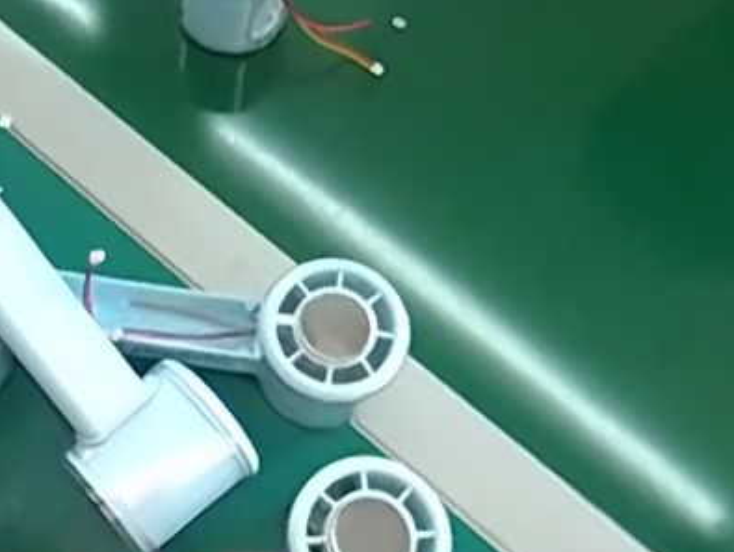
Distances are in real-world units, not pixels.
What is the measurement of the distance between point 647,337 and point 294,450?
0.783 metres

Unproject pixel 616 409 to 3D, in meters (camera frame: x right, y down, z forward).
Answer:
(0.257, 0.139, 1.161)

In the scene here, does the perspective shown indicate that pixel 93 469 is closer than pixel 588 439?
Yes

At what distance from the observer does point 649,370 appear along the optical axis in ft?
3.767

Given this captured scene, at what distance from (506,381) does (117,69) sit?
1.146 m

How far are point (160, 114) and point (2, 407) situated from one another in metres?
1.556

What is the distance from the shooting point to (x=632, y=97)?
120.6cm

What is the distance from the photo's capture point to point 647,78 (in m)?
1.193

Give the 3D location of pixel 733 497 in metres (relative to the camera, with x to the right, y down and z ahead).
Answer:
(0.333, 0.203, 1.042)

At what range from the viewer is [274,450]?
17.48 inches

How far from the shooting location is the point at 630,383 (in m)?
1.157

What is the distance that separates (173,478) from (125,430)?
2.6 cm

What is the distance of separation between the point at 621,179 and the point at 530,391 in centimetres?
25.5

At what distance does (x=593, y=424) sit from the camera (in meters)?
1.157

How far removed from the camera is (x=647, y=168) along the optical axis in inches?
46.82

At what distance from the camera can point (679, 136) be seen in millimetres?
1166

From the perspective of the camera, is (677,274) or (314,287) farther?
(677,274)

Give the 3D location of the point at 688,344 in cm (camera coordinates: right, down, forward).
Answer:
(32.0, 6.8, 112.5)

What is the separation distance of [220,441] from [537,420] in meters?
0.822

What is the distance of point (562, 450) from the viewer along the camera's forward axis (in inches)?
45.67
